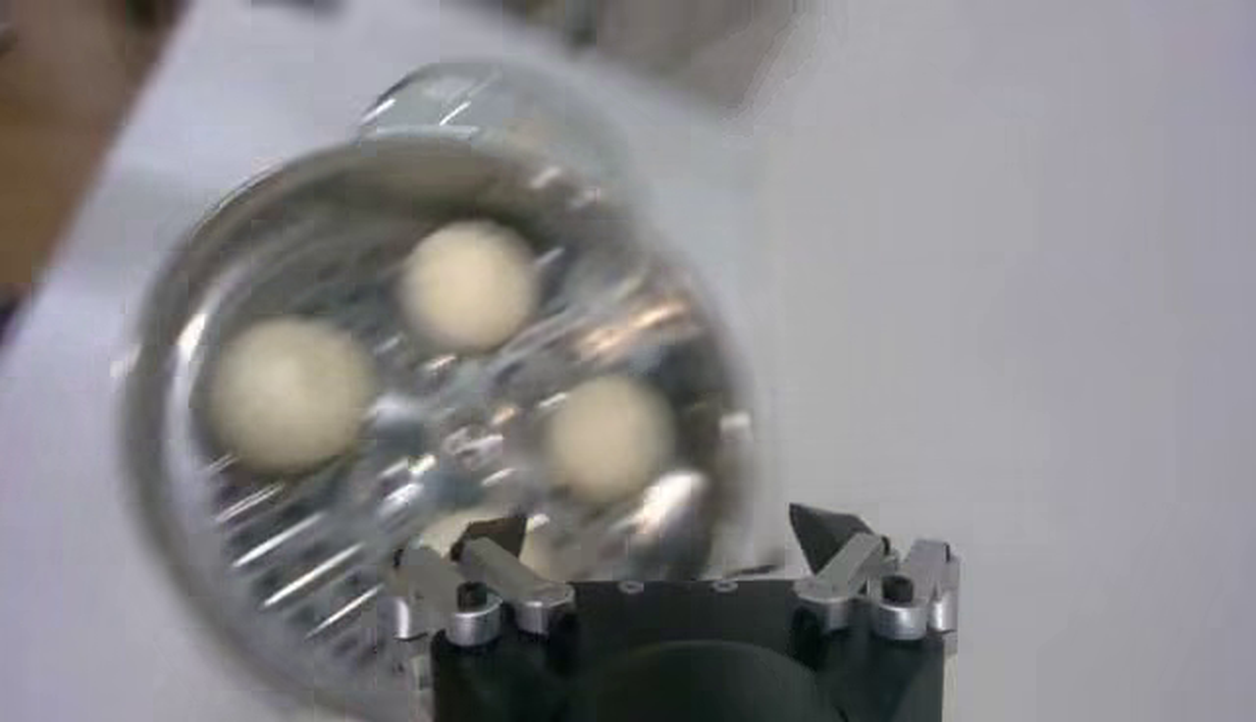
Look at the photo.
| gripper opening for the baozi (centimetres) | 8 |
| the baozi located at column 471, row 281 to the steamer located at column 187, row 275 dist (centimetres) | 13 |
